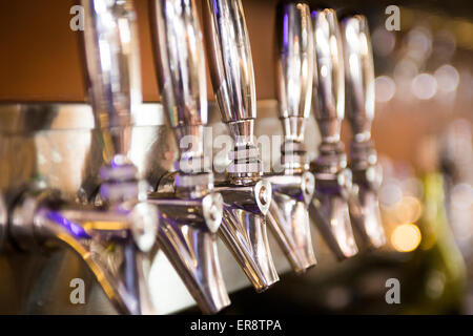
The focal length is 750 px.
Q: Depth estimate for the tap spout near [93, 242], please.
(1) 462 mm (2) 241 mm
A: 1
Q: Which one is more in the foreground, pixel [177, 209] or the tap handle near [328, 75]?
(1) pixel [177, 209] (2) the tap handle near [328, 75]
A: 1
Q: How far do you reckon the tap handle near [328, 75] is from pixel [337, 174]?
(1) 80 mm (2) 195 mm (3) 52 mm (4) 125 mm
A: 1
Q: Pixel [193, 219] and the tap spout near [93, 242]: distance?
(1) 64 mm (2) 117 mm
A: 1
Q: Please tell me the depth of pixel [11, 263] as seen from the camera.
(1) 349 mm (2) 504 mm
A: 2
